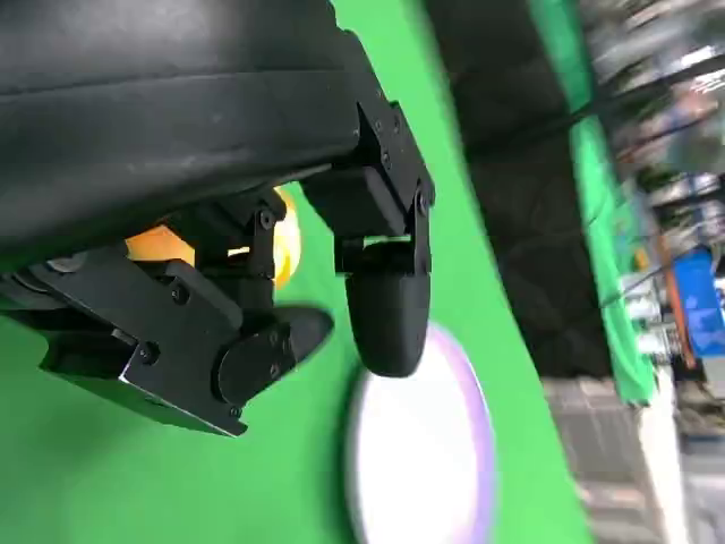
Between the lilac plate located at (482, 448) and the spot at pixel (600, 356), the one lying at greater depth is the spot at pixel (600, 356).
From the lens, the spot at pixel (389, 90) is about 17.2in away.
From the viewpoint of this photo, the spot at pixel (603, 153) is 40.4in away.
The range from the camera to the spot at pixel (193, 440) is 8.0in.
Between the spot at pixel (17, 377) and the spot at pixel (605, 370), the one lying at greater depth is the spot at pixel (605, 370).
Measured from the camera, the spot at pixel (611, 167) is 43.6in away.
